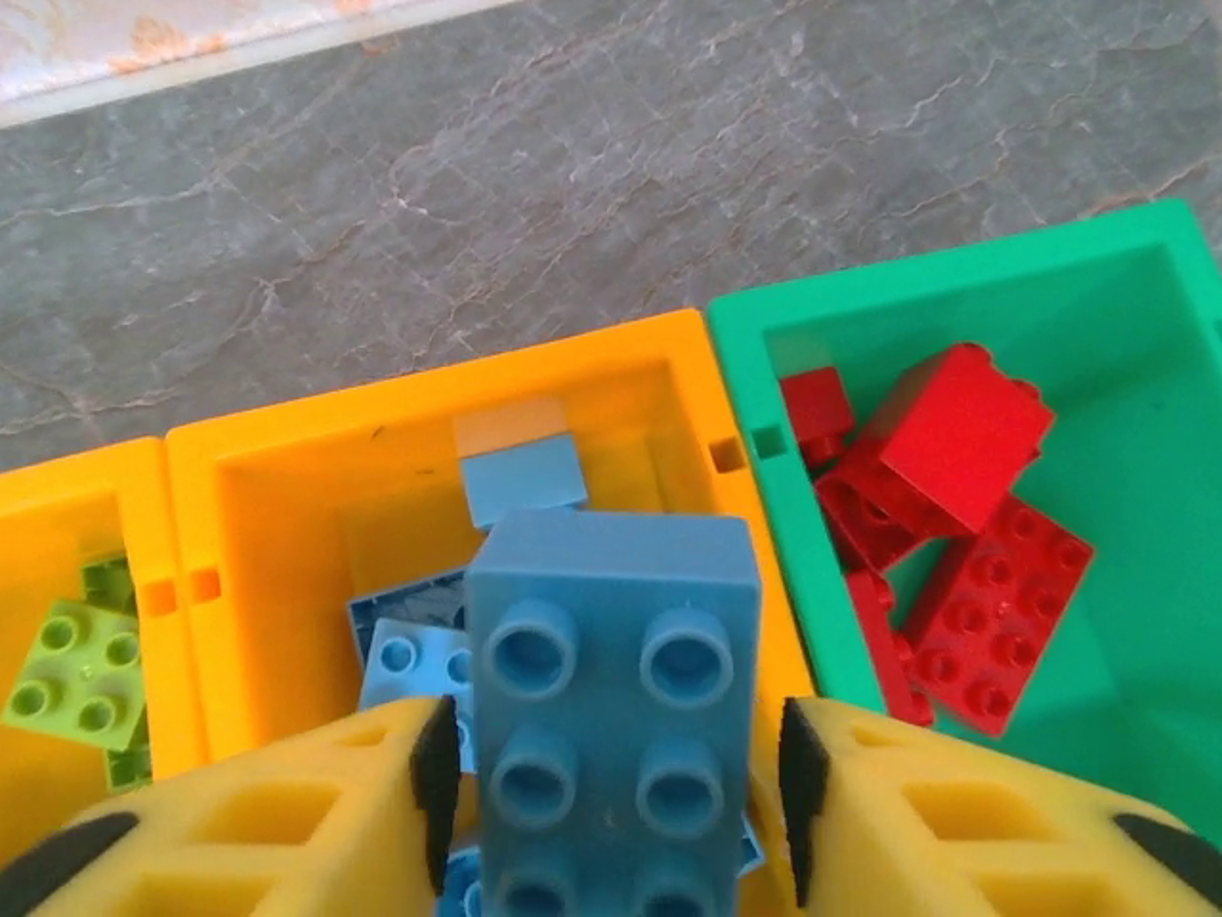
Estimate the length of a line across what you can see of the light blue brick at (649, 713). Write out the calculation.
Real span ≈ 3.0 cm
Opposite edges: (476, 713), (749, 713)
Span in pixels = 749 - 476 = 273 px
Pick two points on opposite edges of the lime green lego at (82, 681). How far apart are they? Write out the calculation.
Real span ≈ 3.1 cm
Opposite edges: (68, 738), (100, 610)
Span in pixels = sqrt((100 - 68)^2 + (738 - 610)^2) = 132 px
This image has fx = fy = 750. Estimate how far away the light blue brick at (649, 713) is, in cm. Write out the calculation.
Distance = focal length * real span / span in pixels = 750 * 3.0 / 273 = 8.2 cm
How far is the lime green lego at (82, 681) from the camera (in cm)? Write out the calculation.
Distance = focal length * real span / span in pixels = 750 * 3.1 / 132 = 17.6 cm
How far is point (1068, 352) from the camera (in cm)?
21.2
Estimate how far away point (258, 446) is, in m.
0.157
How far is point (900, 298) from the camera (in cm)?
17.0
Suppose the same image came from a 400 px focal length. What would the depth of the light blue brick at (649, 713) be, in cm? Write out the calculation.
Distance = focal length * real span / span in pixels = 400 * 3.0 / 273 = 4.4 cm
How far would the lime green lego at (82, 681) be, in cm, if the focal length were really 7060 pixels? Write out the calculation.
Distance = focal length * real span / span in pixels = 7060 * 3.1 / 132 = 165.8 cm
